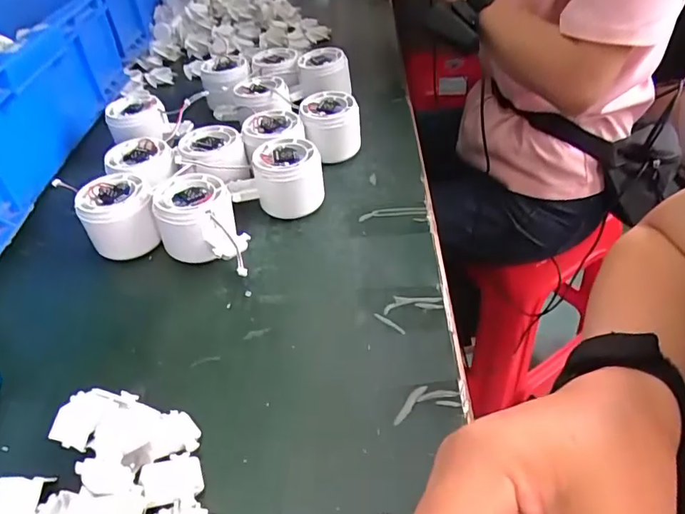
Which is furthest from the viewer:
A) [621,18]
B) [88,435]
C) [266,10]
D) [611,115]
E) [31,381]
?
[266,10]

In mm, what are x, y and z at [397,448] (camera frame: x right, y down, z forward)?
(31, 106, 275)

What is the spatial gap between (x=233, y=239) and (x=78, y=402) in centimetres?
14.8

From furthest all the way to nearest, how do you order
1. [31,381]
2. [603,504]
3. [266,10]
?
[266,10] > [31,381] > [603,504]

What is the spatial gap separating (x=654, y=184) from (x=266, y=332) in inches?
25.19

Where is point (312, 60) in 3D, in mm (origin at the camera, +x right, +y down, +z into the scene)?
(-34, -224, 568)

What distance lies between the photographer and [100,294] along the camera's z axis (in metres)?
0.382

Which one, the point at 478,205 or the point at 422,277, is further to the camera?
the point at 478,205

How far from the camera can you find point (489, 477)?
159mm

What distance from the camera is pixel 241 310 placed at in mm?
360

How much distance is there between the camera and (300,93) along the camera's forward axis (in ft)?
1.908

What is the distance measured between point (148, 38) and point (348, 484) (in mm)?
684

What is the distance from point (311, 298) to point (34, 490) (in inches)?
7.73

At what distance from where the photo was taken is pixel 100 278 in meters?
0.394

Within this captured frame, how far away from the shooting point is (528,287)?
0.876 meters

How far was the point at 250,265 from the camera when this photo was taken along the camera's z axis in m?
0.390

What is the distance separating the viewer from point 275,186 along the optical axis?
0.409 m

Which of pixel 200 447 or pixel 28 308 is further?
pixel 28 308

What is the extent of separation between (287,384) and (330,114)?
0.876 feet

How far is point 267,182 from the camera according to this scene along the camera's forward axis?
1.344 ft

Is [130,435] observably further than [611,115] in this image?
No

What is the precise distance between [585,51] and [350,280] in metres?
0.411

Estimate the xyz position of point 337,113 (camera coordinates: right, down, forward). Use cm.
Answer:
(-0.5, -13.5, 47.1)
